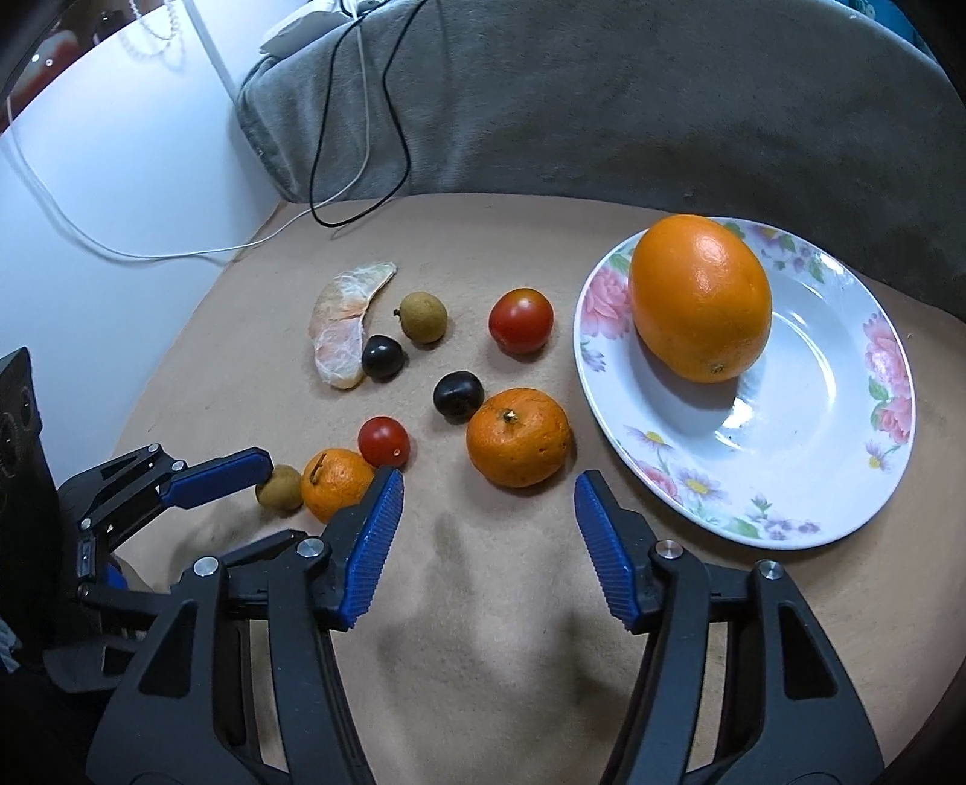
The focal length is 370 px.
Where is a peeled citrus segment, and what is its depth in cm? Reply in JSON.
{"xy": [337, 328], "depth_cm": 21.3}
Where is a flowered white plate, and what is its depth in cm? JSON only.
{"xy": [790, 453], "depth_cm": 11.6}
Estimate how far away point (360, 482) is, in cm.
14.7
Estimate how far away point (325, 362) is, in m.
0.202
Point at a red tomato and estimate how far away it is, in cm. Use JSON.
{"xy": [521, 317], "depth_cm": 17.2}
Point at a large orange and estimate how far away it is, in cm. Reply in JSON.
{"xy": [699, 290], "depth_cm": 11.4}
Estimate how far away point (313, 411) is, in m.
0.203
